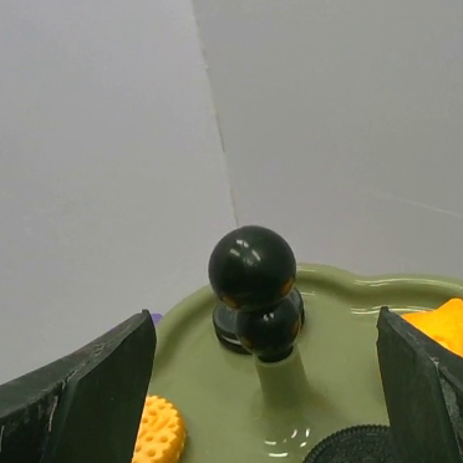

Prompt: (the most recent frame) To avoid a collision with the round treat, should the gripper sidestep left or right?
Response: right

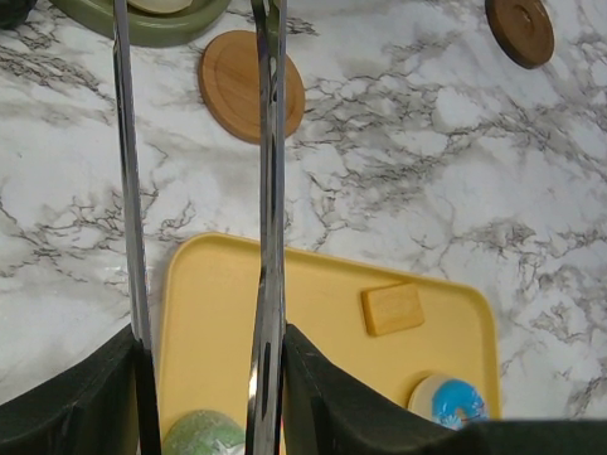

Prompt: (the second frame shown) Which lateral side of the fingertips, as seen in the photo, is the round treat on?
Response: left

